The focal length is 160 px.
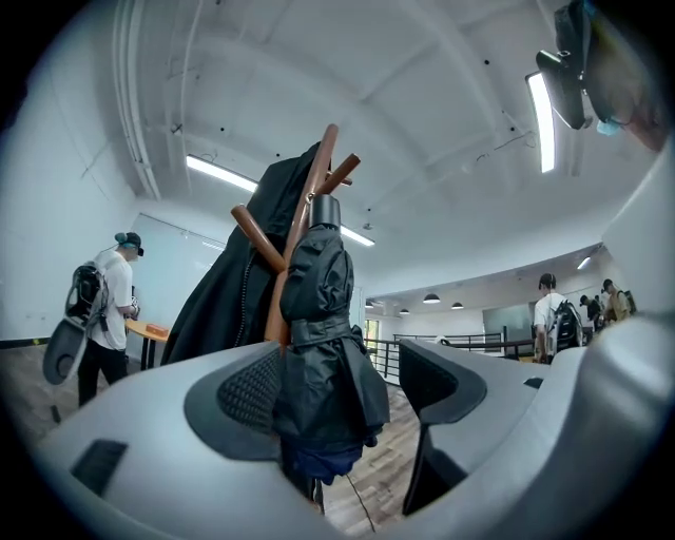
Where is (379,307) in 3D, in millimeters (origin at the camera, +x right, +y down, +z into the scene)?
(1329, 1344, 5133)

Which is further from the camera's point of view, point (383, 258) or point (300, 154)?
point (383, 258)

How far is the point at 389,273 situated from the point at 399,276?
1.021ft

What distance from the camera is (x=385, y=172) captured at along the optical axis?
101.37 inches

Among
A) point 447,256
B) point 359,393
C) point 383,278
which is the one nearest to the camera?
point 359,393

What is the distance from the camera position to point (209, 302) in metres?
0.189

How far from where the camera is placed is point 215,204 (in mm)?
2626

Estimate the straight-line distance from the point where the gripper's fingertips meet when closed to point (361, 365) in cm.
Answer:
2.4

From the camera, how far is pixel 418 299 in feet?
16.322

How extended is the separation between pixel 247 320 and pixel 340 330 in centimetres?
10.5

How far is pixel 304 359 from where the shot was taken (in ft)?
0.395

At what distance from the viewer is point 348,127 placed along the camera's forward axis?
1.893m

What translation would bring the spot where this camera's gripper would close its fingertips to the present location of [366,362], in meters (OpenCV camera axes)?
(0.015, 0.028, 0.013)

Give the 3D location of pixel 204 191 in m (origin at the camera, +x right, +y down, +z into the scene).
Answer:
(-2.740, -1.541, 2.481)

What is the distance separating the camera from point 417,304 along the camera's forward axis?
5.104 meters

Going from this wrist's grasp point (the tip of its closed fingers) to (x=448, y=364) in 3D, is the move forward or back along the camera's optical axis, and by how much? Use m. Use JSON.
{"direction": "back", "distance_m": 0.055}

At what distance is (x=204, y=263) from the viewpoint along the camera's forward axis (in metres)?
2.371

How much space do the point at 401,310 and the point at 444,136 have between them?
504.1 cm

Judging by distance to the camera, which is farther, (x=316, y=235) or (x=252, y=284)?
(x=252, y=284)

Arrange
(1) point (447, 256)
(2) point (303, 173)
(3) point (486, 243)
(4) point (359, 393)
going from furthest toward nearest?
(1) point (447, 256)
(3) point (486, 243)
(2) point (303, 173)
(4) point (359, 393)

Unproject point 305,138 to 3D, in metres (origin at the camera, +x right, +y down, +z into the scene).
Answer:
(-0.538, -2.045, 2.102)

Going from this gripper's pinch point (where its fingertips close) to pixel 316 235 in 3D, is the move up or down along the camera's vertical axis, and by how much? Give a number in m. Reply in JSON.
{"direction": "up", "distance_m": 0.082}

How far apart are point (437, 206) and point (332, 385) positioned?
3799mm

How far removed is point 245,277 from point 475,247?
3592 millimetres

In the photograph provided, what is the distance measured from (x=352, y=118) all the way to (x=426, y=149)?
124.2 centimetres

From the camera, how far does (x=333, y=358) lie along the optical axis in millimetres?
110

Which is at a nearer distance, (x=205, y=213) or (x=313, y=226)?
(x=313, y=226)
